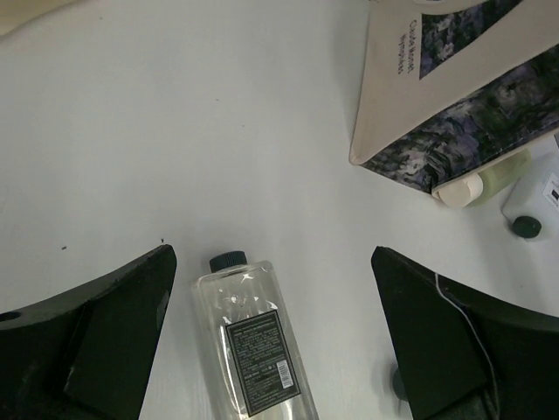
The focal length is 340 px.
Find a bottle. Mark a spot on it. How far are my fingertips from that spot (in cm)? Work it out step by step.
Where the fingertips would meet: pixel (276, 257), depth ~ 14.9 cm
Bottle: pixel (253, 367), depth ~ 28.7 cm
Forward = object depth - fingertip depth = 28.7 - 14.9 = 13.8 cm
Right of the fingertips ~ -2.1 cm
Down from the fingertips ~ 11.2 cm
Distance = sqrt(forward**2 + right**2 + down**2) = sqrt(13.8**2 + (-2.1)**2 + 11.2**2) = 17.9 cm
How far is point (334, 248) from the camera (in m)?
0.406
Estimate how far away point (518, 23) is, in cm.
30.8
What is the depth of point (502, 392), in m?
0.067
